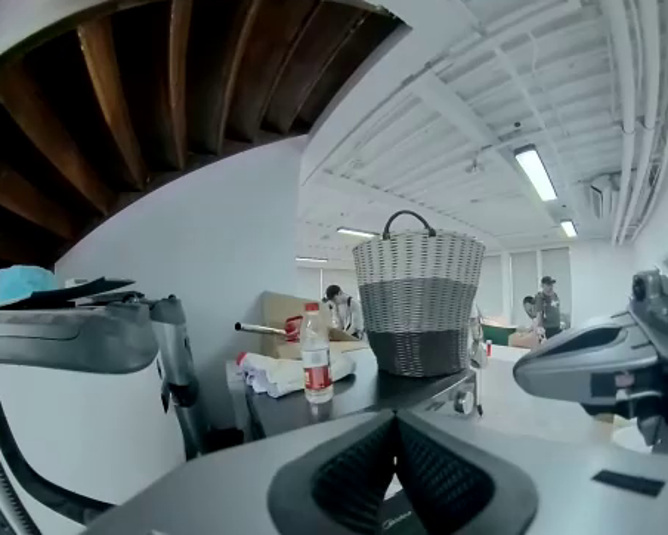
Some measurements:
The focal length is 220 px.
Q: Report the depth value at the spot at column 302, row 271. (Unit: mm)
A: 4998
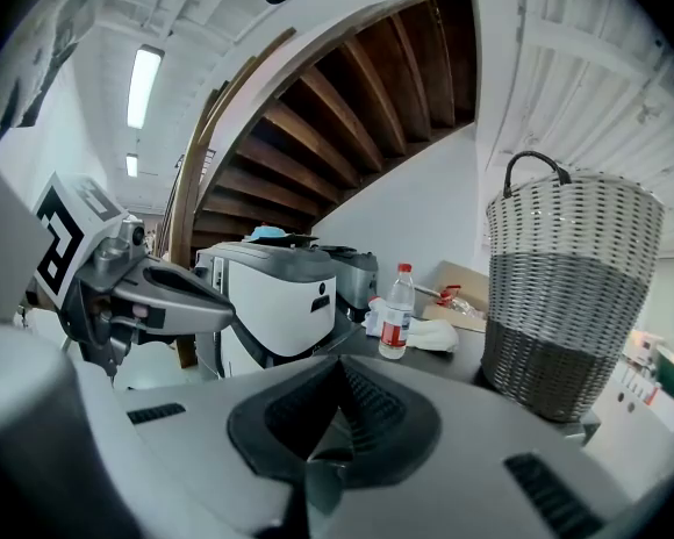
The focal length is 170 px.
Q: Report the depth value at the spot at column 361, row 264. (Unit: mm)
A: 1285
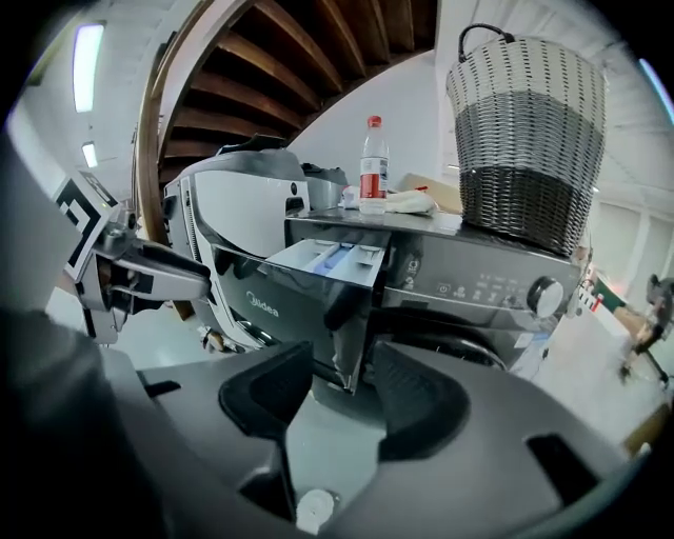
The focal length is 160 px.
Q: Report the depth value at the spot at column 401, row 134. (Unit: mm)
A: 1208
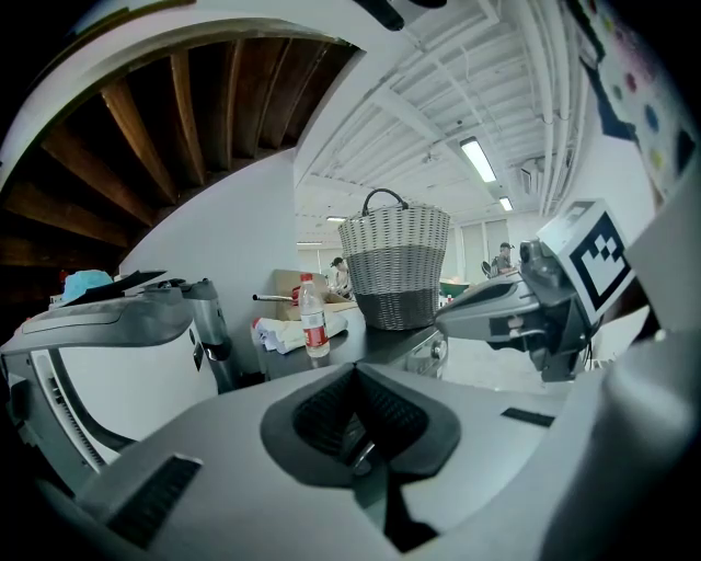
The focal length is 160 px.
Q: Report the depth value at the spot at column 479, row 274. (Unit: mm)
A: 4563
